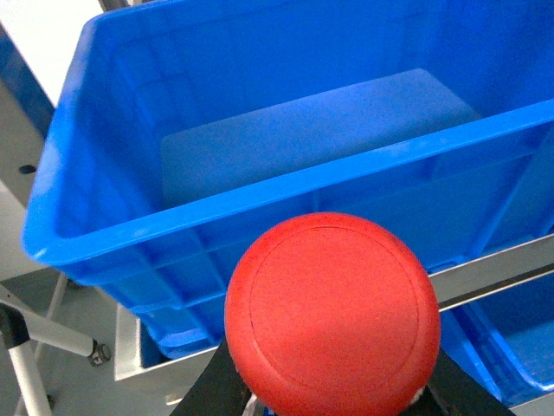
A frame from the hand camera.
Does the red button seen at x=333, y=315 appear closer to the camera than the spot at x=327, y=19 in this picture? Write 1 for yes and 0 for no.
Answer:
1
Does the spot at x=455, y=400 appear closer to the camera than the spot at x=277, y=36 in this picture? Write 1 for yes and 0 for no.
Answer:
1
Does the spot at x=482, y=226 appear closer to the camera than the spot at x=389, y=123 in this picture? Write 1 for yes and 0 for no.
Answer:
1
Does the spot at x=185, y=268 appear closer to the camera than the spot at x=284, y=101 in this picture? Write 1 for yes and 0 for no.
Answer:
1
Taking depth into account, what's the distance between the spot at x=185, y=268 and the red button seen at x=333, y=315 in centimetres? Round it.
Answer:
14 cm.
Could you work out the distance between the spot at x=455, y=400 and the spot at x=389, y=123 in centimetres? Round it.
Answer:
43 cm.
